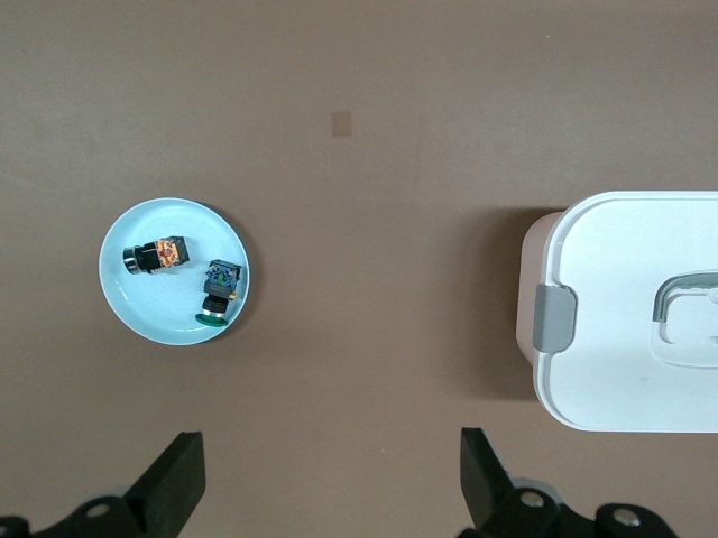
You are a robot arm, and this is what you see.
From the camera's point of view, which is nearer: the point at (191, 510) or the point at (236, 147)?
the point at (191, 510)

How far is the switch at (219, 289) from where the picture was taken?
20.6 inches

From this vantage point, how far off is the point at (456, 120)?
20.7 inches

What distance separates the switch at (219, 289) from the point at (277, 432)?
8.5 inches

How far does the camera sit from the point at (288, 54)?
20.2 inches

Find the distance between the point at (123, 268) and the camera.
21.6 inches

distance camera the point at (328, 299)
22.1 inches

